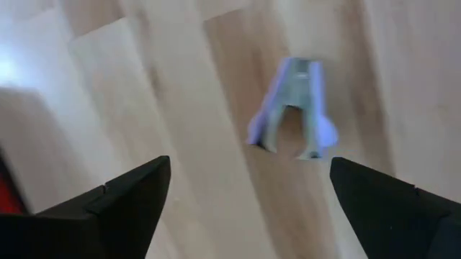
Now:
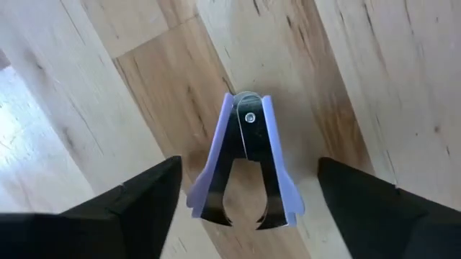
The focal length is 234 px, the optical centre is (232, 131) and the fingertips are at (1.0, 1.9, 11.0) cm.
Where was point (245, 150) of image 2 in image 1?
[295, 99]
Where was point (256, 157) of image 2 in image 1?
[302, 105]
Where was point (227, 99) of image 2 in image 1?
[285, 61]
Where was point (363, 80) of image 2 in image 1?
[386, 59]
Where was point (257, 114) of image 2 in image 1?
[307, 73]
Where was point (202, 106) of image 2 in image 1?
[264, 66]
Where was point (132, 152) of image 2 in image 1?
[202, 98]
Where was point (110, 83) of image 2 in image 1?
[196, 39]
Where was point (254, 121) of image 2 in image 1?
[304, 78]
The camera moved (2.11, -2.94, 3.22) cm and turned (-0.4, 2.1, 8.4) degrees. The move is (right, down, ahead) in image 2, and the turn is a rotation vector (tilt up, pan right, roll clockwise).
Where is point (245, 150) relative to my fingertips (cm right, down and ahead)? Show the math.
Same point in image 1: (295, 99)
Lens distortion: small
Without the rotation = (295, 99) rotated by (0.4, -2.1, -8.4) degrees = (281, 89)
Disparity in y = 89 - 150 = -61 px
Pixels from centre = 89 - 131 = -42 px
Depth = (focal length × move down - pixels from centre × move ahead) / disparity = (234 × (-2.94) - (-42) × 3.22) / (-61) = (-687.96 - (-135.24)) / (-61) = -552.72 / (-61) = 9.1 cm
Right of the camera = (x - centre x) × depth / focal length = (245 - 232) × 9.1 / 234 = 0.5 cm
Down from the camera = (y - centre y) × depth / focal length = (150 - 131) × 9.1 / 234 = 0.7 cm
Offset = (right, down, depth) - fingertips = (0.5, 0.7, 9.1) - (1.0, 1.9, 11.0) = (-0.5, -1.2, -1.9) cm
If I closed now, would that point be between the fingertips? maybe
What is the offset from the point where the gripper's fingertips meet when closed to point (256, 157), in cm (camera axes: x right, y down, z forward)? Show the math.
Same point in image 1: (302, 105)
Lens distortion: small
Without the rotation = (302, 105) rotated by (0.4, -2.1, -8.4) degrees = (288, 94)
Disparity in y = 94 - 157 = -63 px
Pixels from centre = 94 - 131 = -37 px
Depth = (focal length × move down - pixels from centre × move ahead) / disparity = (234 × (-2.94) - (-37) × 3.22) / (-63) = (-687.96 - (-119.14)) / (-63) = -568.82 / (-63) = 9.0 cm
Right of the camera = (x - centre x) × depth / focal length = (256 - 232) × 9.0 / 234 = 0.9 cm
Down from the camera = (y - centre y) × depth / focal length = (157 - 131) × 9.0 / 234 = 1.0 cm
Offset = (right, down, depth) - fingertips = (0.9, 1.0, 9.0) - (1.0, 1.9, 11.0) = (-0.1, -0.9, -2.0) cm
If I closed now, would that point be between the fingertips? maybe
